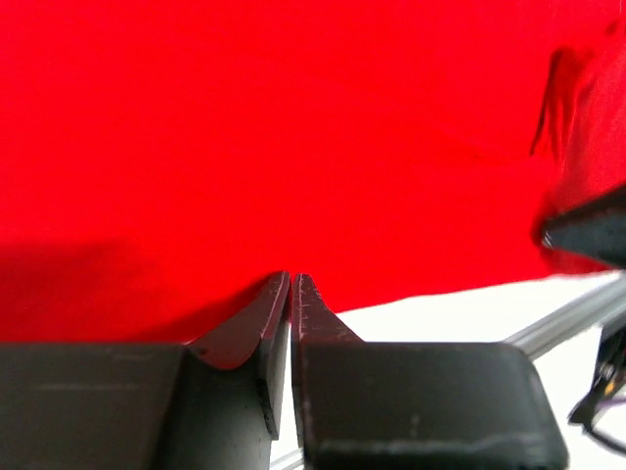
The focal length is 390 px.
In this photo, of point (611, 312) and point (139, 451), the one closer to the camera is point (139, 451).
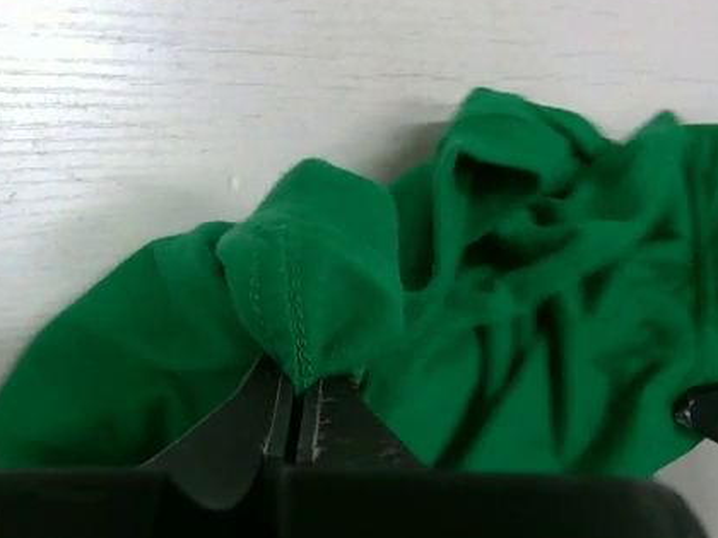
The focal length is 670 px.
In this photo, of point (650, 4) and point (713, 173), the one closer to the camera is point (713, 173).
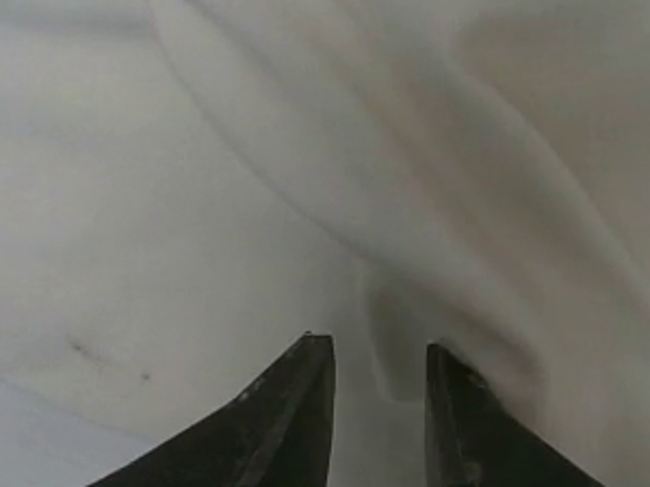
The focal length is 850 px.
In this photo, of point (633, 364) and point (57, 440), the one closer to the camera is point (633, 364).
